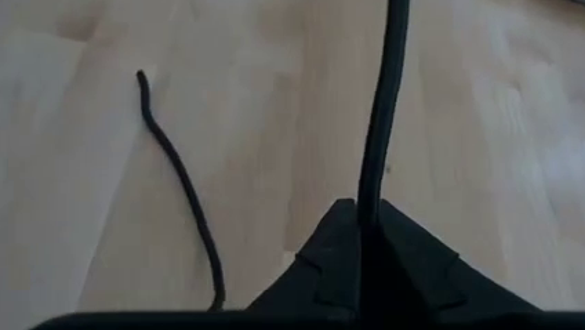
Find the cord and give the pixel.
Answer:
[369,203]

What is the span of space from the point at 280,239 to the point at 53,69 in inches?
6.06

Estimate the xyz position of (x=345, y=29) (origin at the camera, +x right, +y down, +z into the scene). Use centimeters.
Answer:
(3.9, -9.8, 31.8)

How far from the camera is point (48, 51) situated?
0.831 feet

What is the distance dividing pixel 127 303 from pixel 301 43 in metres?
0.19

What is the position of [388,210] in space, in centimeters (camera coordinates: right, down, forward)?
(2.1, 1.0, 9.6)

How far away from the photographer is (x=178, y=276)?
0.674 feet

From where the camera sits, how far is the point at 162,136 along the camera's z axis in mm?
240

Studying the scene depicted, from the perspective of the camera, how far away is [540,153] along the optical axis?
299mm

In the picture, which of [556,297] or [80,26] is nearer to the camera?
[556,297]

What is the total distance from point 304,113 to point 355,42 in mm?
80

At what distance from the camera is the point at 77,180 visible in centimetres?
21.8

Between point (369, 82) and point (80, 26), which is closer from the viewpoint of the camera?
point (80, 26)

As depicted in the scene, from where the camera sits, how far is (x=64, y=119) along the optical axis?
23.3 cm

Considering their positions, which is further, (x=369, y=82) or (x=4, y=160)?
(x=369, y=82)

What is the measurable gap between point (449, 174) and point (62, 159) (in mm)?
213

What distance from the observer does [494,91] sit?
32.1 cm

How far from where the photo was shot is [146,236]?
212mm
